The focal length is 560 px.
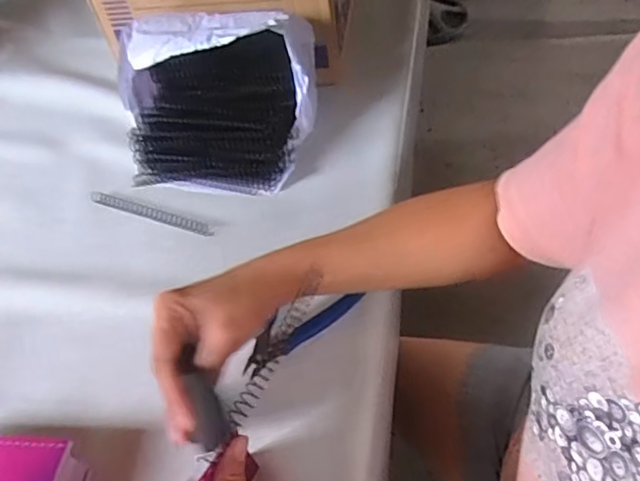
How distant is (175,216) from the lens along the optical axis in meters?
0.551

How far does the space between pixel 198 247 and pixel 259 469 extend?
0.221 m

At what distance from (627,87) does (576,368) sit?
140 mm

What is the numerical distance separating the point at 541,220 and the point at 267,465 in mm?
248

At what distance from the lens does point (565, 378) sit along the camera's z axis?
0.912 ft

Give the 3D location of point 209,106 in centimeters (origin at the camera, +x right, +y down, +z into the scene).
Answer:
(-12.2, -14.7, 60.8)

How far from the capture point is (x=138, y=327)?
0.479m

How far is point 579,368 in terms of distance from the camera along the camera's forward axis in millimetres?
269

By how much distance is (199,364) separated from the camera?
1.151 feet

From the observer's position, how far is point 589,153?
1.016ft

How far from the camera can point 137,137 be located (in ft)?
1.904

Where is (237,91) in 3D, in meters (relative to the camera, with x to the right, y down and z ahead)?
(-0.088, -0.160, 0.593)

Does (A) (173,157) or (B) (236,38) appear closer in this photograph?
(B) (236,38)

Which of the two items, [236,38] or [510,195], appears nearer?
[510,195]

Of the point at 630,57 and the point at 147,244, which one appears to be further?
the point at 147,244

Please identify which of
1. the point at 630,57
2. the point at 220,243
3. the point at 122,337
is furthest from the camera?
the point at 220,243

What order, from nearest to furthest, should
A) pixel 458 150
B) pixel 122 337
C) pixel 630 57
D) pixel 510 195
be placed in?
pixel 630 57 → pixel 510 195 → pixel 122 337 → pixel 458 150

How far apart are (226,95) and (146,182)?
0.127 m

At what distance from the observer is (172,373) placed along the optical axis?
0.342 meters

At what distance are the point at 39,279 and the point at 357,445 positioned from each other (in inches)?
13.52

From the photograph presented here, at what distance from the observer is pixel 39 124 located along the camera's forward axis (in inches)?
27.44

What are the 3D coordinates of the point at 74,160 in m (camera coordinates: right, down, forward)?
(-0.288, -0.094, 0.650)

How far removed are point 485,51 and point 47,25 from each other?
1553 mm
